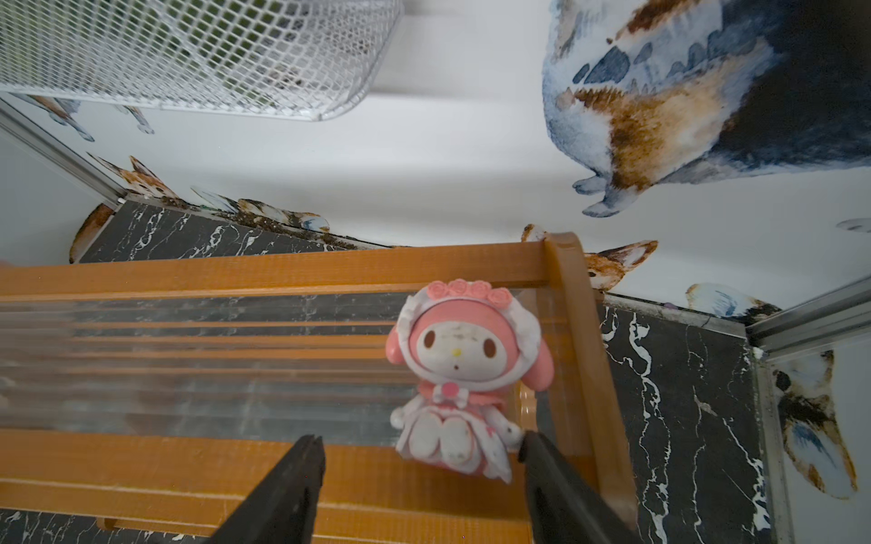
Input: Does the shelves seen at (282,270) appear on the left or right relative to the tool tip? Tell me briefly.
Output: Looks like left.
Input: Does the pink-and-white doll figurine seen at (463,372) appear on the left or right relative to the tool tip? Tell me briefly.
Output: Looks like right.
Input: Vertical offset of the pink-and-white doll figurine seen at (463,372) w.r.t. gripper axis, gripper frame. Tell me briefly.
Output: Roughly 18mm up.
Input: Robot self-check: advance 36mm in gripper direction; still short of the shelves seen at (282,270)? (yes/no)
Output: yes
